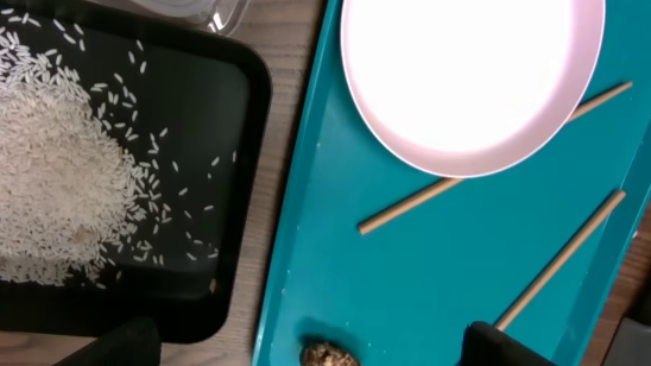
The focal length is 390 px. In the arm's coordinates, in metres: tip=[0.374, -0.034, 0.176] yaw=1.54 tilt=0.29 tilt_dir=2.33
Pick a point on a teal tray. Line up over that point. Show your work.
Teal tray: at (384, 292)
Going straight down, the gripper lands at: (256, 184)
Gap right in the image ≈ 0.100 m
Gap up in the image ≈ -0.093 m
Image right, in the arm's axes = (cos(yaw), sin(yaw)) = (cos(1.54), sin(1.54)) = (0.031, 1.000)
Image up, in the arm's axes = (-sin(yaw), cos(yaw)) = (-1.000, 0.031)
Move = gap right * image right + gap up * image up = 0.100 * (0.031, 1.000) + (-0.093) * (-1.000, 0.031) = (0.096, 0.097) m
Target = tip + move = (0.374, -0.034) + (0.096, 0.097) = (0.470, 0.063) m
Distance to move = sqrt(0.096^2 + 0.097^2) = 0.136 m
Already lined up (within 0.02 m)? 0.136 >= 0.02, so no
